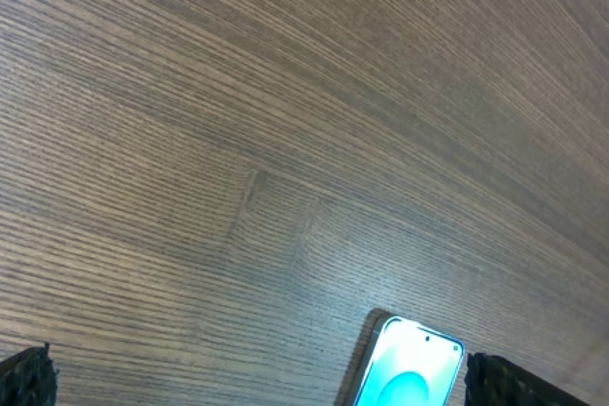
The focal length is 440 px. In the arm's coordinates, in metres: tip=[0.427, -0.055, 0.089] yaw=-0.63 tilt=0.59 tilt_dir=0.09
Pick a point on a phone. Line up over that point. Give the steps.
Phone: at (406, 376)
Going straight down, the gripper lands at: (155, 279)
Gap right in the picture ≈ 0.140 m
Gap up in the picture ≈ -0.066 m
Picture right, in the arm's axes = (cos(yaw), sin(yaw)) = (cos(-0.63), sin(-0.63)) = (0.808, -0.589)
Picture up, in the arm's axes = (-sin(yaw), cos(yaw)) = (0.589, 0.808)
Move = gap right · picture right + gap up · picture up = 0.140 · (0.808, -0.589) + (-0.066) · (0.589, 0.808) = (0.074, -0.136) m
New position = tip + move = (0.427, -0.055) + (0.074, -0.136) = (0.501, -0.191) m
Distance to move = √(0.074² + (-0.136)²) = 0.155 m
Lined up before moving (within 0.02 m)? 0.155 ≥ 0.02, so no
